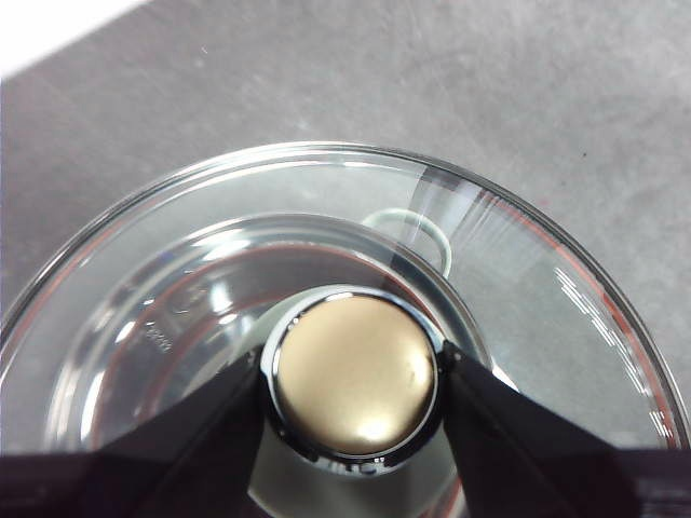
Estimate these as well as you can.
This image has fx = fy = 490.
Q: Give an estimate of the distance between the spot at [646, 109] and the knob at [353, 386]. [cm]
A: 63.4 centimeters.
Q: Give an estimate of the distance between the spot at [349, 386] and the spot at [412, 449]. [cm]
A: 1.9 centimeters.
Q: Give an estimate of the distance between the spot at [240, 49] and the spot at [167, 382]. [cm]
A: 51.1 centimeters.
